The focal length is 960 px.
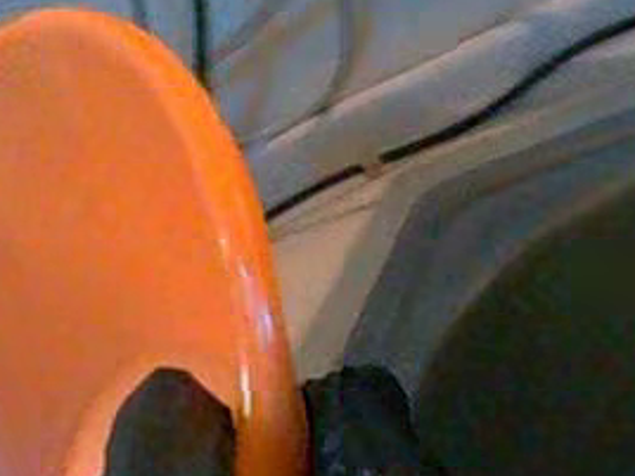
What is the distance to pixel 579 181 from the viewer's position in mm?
383

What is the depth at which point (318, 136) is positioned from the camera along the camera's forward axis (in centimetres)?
51.2

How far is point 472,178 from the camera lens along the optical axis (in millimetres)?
429

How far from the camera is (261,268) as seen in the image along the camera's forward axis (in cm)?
9.5

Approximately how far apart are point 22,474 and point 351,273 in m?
0.246

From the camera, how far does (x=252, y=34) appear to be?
494 millimetres

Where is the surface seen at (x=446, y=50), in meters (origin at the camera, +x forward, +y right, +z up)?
(0.480, 0.060, 0.089)

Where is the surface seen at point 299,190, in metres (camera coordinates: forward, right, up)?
(0.521, -0.012, 0.025)

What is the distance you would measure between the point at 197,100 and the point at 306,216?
39.9 cm

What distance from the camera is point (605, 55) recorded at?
446 mm

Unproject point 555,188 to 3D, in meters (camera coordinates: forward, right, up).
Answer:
(0.388, 0.091, 0.018)

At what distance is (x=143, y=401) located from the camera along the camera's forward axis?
0.084 metres

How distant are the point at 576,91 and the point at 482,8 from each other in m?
0.059

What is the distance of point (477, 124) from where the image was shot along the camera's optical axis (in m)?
0.477

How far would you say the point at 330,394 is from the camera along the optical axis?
89 millimetres
